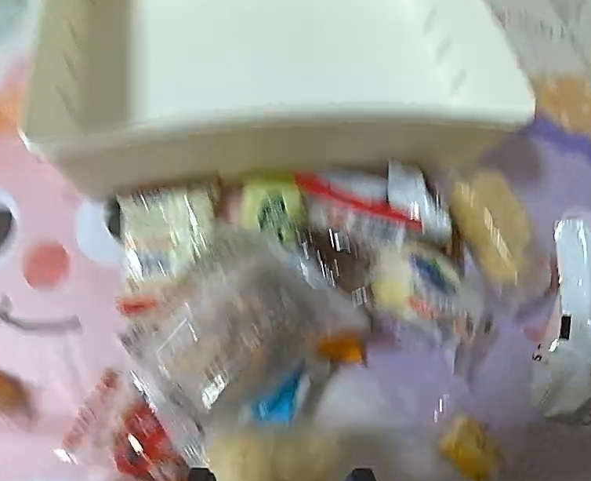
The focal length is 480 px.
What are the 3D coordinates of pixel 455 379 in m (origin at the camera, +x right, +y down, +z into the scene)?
(0.108, 0.088, 0.300)

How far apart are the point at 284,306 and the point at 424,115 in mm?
138

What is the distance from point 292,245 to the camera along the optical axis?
0.929 feet

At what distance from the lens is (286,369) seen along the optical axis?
246mm

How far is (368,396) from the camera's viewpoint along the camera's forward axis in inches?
11.39

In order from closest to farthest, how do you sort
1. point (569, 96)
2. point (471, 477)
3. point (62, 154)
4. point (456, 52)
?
point (62, 154)
point (471, 477)
point (456, 52)
point (569, 96)

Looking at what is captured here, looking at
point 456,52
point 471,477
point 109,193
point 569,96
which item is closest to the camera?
point 471,477

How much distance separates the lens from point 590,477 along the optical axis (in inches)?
11.30

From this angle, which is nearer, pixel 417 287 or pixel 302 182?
pixel 417 287

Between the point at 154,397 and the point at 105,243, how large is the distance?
0.116m

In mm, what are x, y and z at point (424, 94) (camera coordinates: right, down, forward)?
(106, -126, 384)

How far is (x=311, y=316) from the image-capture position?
24.1cm

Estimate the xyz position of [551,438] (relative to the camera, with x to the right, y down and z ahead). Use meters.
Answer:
(0.190, 0.132, 0.294)

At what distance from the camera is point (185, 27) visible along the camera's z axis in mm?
383

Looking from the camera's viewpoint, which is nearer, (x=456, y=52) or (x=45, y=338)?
(x=45, y=338)

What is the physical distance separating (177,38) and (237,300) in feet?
0.843

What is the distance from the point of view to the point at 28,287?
28.9 cm

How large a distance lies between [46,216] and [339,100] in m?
0.232

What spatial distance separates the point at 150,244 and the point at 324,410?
150 millimetres

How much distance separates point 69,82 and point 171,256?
0.162 m

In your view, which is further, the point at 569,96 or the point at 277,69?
the point at 569,96

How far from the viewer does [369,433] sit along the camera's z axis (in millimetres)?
281

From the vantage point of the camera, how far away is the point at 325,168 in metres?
0.325
